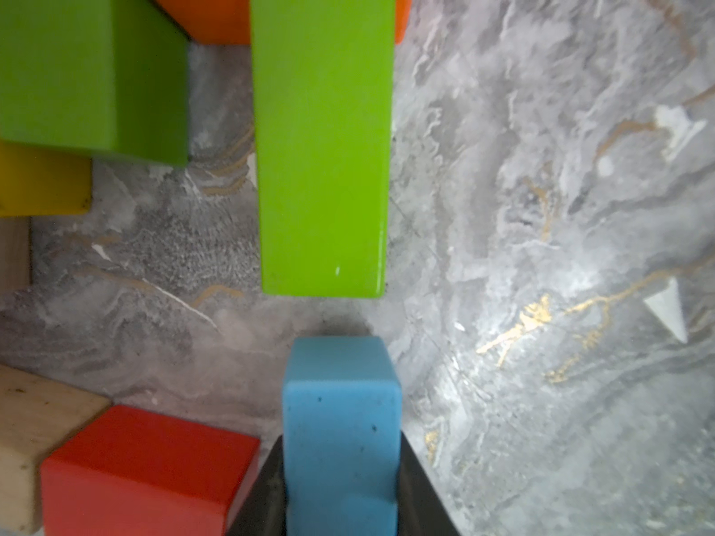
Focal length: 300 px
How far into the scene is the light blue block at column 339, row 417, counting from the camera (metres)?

0.070 metres

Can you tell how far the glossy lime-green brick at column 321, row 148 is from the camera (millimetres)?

60 millimetres

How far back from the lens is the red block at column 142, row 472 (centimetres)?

8.7 centimetres

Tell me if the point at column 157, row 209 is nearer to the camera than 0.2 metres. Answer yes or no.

Yes

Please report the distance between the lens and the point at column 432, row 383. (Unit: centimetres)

10.0 centimetres

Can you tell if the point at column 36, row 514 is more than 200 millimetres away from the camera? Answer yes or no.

No

